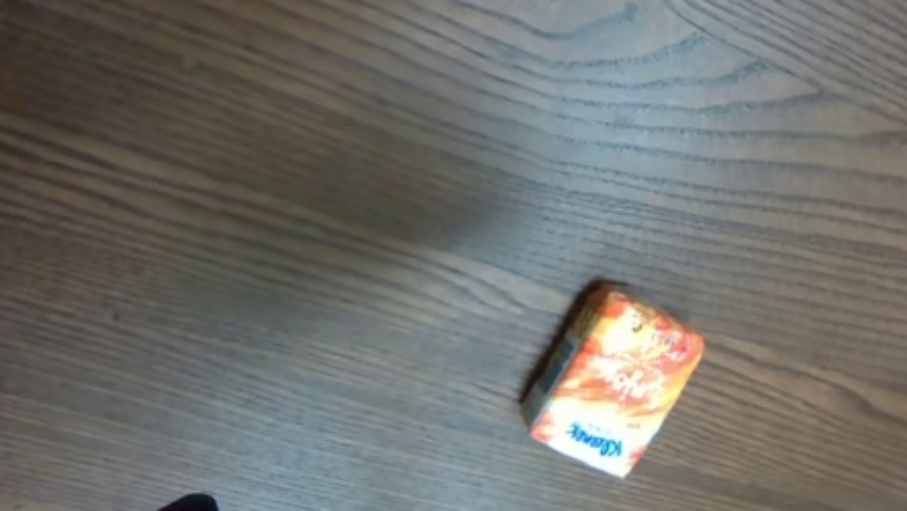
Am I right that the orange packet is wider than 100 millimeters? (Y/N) N
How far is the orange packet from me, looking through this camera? Roughly 287 millimeters from the viewpoint.
